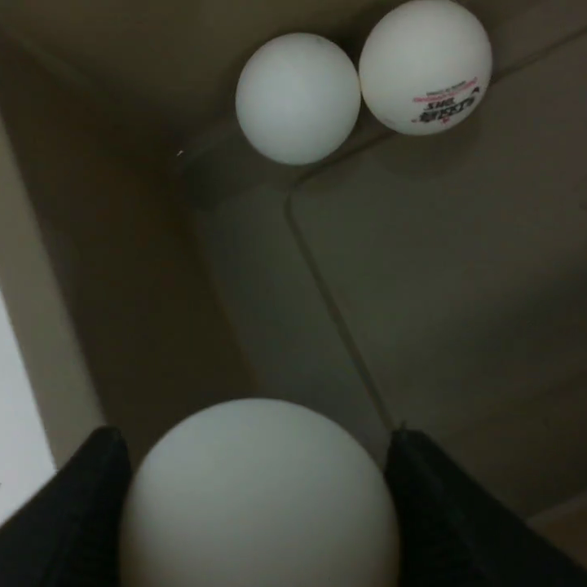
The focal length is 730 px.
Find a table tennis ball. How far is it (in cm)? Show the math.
Location: (259, 508)
Endpoints: (129, 493), (388, 493)
Apparent size = 388 - 129 = 259 px
Actual size ≈ 3.4 cm
Distance from the camera = focal length * actual size / apparent size = 730 * 3.4 / 259 = 9.6 cm
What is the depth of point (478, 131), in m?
0.249
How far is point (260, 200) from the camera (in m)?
0.262
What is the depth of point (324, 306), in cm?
25.0
